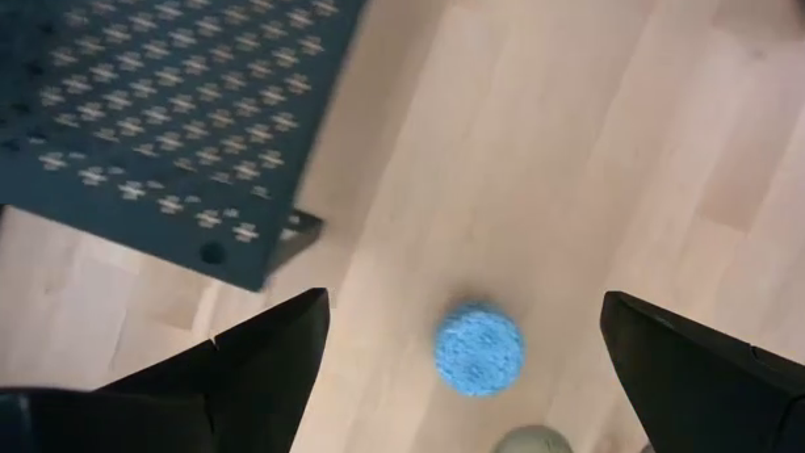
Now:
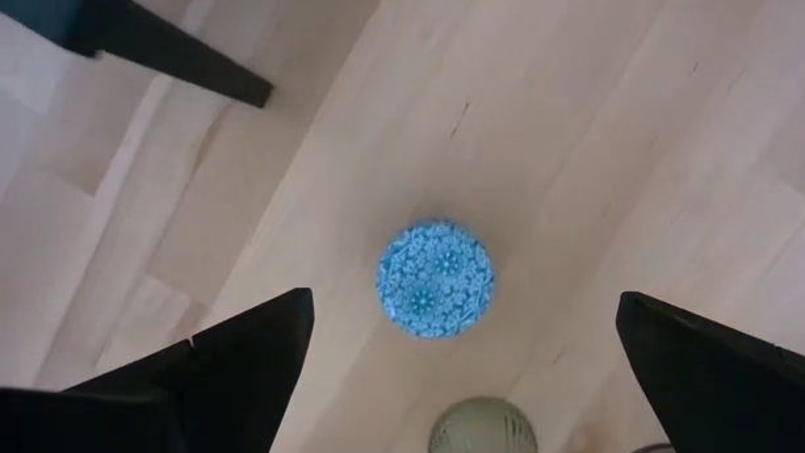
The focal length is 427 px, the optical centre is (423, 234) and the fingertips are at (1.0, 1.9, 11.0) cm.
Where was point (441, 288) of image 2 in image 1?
[487, 358]
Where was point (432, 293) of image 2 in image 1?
[480, 363]
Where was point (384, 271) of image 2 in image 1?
[441, 353]
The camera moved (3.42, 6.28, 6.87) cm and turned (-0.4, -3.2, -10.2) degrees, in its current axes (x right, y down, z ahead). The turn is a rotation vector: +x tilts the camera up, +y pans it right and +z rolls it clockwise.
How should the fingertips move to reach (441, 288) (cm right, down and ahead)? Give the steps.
Match in image 1: (487, 358)
Lens distortion: small
With the camera's turn undone = (487, 358) rotated by (0.4, 3.2, 10.2) degrees = (488, 367)
Parallax in y = 367 - 288 = 79 px
Pixels from centre = 367 - 234 = 133 px
Depth = (focal length · move down - pixels from centre · move ahead) / parallax = (427 · 6.28 - 133 · 6.87) / 79 = (2681.56 - 913.71) / 79 = 1767.85 / 79 = 22.4 cm
Right of the camera = (x - centre x) · depth / focal length = (441 - 423) · 22.4 / 427 = 0.9 cm
Down from the camera = (y - centre y) · depth / focal length = (288 - 234) · 22.4 / 427 = 2.8 cm
Offset = (right, down, depth) - fingertips = (0.9, 2.8, 22.4) - (1.0, 1.9, 11.0) = (-0.1, 0.9, 11.4) cm
Between the fingers? no
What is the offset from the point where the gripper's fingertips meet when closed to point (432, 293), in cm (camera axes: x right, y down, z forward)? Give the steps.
Match in image 1: (480, 363)
Lens distortion: small
With the camera's turn undone = (480, 363) rotated by (0.4, 3.2, 10.2) degrees = (480, 371)
Parallax in y = 371 - 293 = 78 px
Pixels from centre = 371 - 234 = 137 px
Depth = (focal length · move down - pixels from centre · move ahead) / parallax = (427 · 6.28 - 137 · 6.87) / 78 = (2681.56 - 941.19) / 78 = 1740.37 / 78 = 22.3 cm
Right of the camera = (x - centre x) · depth / focal length = (432 - 423) · 22.3 / 427 = 0.5 cm
Down from the camera = (y - centre y) · depth / focal length = (293 - 234) · 22.3 / 427 = 3.1 cm
Offset = (right, down, depth) - fingertips = (0.5, 3.1, 22.3) - (1.0, 1.9, 11.0) = (-0.5, 1.2, 11.3) cm
Between the fingers? no
